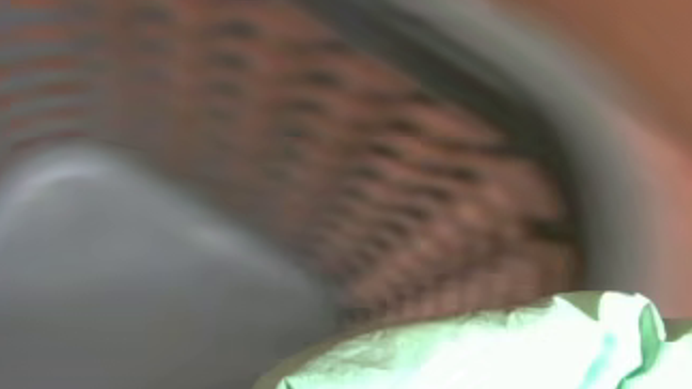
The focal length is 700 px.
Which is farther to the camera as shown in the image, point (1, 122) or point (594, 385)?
point (1, 122)

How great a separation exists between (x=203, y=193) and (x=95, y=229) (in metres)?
0.067

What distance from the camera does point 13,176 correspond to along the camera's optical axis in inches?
16.68

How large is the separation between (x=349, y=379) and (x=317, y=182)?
11.17 inches

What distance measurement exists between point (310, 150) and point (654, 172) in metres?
0.355

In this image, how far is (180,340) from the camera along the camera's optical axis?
42.2cm

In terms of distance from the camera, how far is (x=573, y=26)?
58.5 cm

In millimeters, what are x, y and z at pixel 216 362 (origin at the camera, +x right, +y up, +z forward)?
(-76, -101, 420)

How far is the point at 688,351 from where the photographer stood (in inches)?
3.52

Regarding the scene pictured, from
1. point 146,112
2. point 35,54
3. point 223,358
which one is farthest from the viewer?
point 223,358

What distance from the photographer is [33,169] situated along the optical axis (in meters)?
0.430

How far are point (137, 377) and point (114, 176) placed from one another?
12.3cm

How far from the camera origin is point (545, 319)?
8.9cm

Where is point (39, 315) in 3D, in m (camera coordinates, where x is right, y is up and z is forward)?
(-0.173, -0.069, 0.410)

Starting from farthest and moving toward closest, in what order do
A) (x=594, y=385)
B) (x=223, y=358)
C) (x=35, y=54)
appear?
(x=223, y=358) > (x=35, y=54) > (x=594, y=385)

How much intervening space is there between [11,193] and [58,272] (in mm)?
53

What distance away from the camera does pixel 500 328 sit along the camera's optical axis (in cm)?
8.6

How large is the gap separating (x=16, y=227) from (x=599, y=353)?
400mm

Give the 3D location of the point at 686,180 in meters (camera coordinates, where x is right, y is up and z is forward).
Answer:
(0.291, 0.013, 0.567)

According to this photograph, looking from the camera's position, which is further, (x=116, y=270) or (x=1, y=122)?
(x=116, y=270)

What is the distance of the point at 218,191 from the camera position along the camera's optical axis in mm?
423

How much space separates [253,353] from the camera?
1.397ft
